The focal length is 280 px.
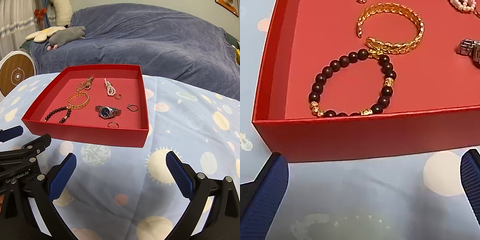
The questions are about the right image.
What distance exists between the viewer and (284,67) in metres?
0.19

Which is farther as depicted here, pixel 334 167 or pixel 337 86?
pixel 337 86

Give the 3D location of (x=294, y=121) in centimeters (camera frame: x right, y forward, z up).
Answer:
(-3.0, 12.6, -0.1)

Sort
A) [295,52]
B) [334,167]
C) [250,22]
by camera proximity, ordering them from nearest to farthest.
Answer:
[334,167]
[295,52]
[250,22]

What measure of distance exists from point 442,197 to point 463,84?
0.09 metres

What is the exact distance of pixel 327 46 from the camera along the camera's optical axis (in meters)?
0.22

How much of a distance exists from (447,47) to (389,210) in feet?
0.45

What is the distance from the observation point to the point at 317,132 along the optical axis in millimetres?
135

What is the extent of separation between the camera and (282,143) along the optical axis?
14.3cm

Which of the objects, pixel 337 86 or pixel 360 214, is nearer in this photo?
pixel 360 214

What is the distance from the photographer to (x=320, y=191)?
16.0cm

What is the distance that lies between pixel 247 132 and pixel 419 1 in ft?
0.64

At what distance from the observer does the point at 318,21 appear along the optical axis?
9.22 inches

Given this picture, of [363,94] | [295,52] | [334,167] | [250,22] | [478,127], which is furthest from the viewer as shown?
[250,22]

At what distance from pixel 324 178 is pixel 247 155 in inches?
2.13

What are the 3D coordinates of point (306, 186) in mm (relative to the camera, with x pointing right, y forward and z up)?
(-32, 161, -40)

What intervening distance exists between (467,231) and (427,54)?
0.14m

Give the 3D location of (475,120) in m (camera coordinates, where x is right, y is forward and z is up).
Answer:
(0.061, 0.139, -0.001)

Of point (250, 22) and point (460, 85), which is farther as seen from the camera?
point (250, 22)

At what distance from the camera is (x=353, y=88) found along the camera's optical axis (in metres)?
0.20

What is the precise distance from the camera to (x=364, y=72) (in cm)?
20.3

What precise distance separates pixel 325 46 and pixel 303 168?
10.2cm

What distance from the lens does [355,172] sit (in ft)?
0.54
